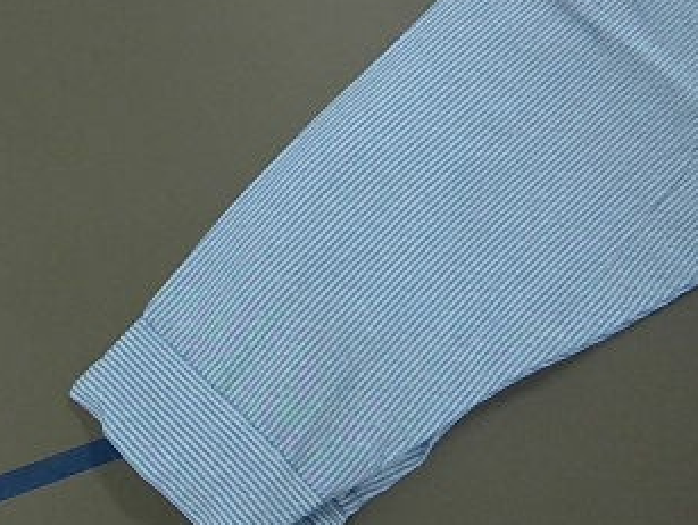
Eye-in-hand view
camera to the spot at (x=601, y=455) distance pls
Reply in plain English.

Roughly 45.7 cm.

Quick one: depth of the spot at (x=555, y=232)? Reply in plain English.

It's roughly 47.1 cm from the lens.

Find the depth of the spot at (x=105, y=14). Reply in plain English.

45.9 cm or so.

What's the z-distance of the spot at (x=294, y=107) from the camera? Reply in plain English.

That's 46.5 cm.

How far off is the spot at (x=221, y=178) from whoever took this picture? Reply in plain English.

45.3 cm.

Guess how far the spot at (x=160, y=139) is from the lens. Reply in plain English.

It's 45.2 cm away.

Depth to the spot at (x=496, y=230), please. Reply in plain English.

Close to 46.7 cm.

